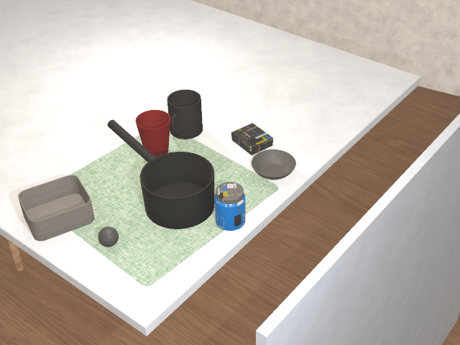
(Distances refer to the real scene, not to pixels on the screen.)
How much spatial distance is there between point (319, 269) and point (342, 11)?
9.375ft

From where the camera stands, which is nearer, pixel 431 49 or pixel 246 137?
pixel 246 137

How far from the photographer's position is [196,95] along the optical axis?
1.787 metres

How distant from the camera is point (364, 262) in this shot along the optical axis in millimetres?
1266

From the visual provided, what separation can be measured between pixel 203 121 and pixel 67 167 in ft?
1.283

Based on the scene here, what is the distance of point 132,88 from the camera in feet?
6.563

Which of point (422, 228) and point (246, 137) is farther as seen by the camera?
point (246, 137)

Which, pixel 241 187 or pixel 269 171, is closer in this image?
pixel 241 187

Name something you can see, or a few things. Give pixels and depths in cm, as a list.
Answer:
- box (251,139): 173.9 cm
- ball (108,236): 144.9 cm

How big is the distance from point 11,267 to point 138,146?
1.397 m

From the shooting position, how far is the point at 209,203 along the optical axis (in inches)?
60.04

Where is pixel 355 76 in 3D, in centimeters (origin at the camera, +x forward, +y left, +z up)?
(202.4, -38.0, 29.1)

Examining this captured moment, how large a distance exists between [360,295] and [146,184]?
22.07 inches

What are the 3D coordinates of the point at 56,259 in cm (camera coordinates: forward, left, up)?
(145.3, 37.8, -18.9)

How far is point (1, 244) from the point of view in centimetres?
283.6

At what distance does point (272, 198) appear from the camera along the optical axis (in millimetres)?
1595

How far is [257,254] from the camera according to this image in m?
2.753

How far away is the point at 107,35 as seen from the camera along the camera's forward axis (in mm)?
2269
